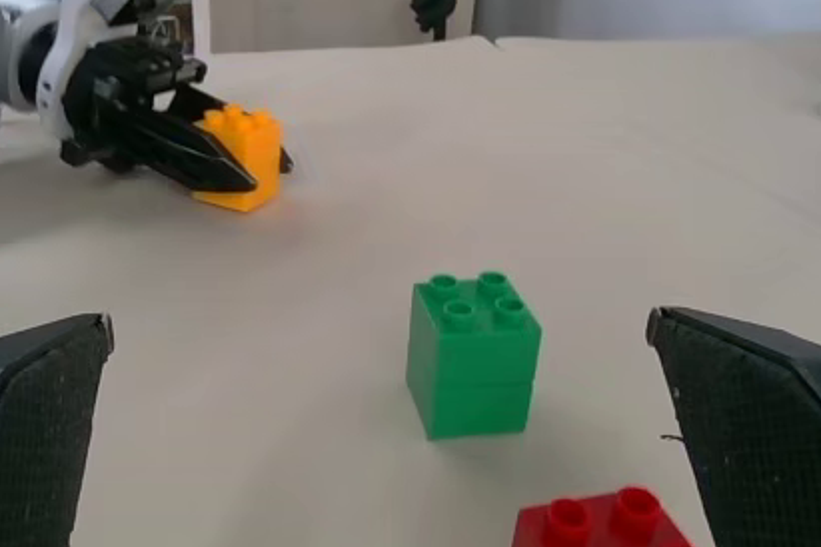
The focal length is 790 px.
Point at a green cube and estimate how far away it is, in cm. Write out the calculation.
Location: (472, 330)
Edges: (473, 280), (473, 434)
Size in pixels = 434 - 280 = 154 px
Physical size: about 4.8 cm
Distance from the camera = focal length * physical size / size in pixels = 790 * 4.8 / 154 = 24.6 cm
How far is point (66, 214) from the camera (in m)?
0.375
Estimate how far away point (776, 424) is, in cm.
7.7
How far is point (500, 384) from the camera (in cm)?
23.7
